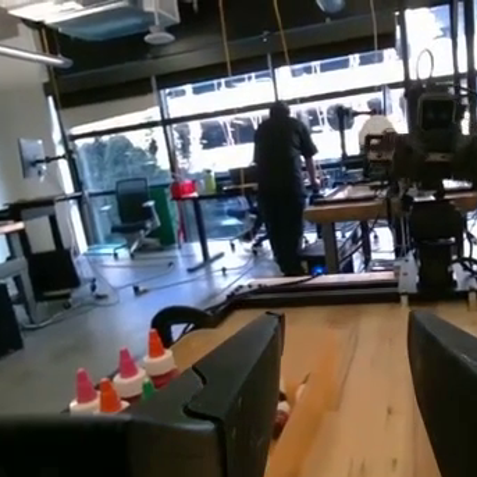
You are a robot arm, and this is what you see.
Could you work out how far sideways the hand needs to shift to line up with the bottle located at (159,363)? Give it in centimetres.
Roughly 14.6 centimetres left.
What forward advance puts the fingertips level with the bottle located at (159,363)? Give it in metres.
I'd say 0.257 metres.
